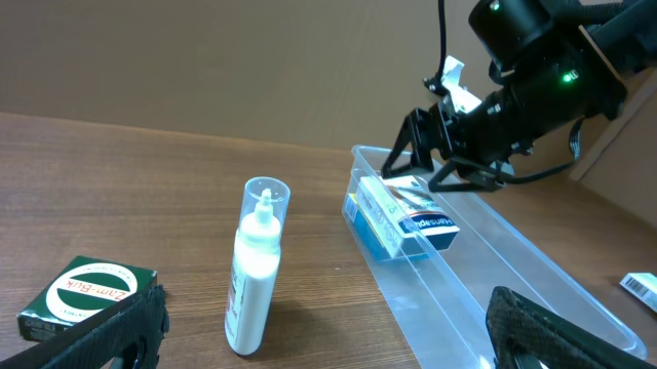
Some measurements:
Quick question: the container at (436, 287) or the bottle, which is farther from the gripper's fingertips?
The container.
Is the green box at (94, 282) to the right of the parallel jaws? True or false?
False.
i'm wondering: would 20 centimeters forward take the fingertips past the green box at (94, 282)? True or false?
True.
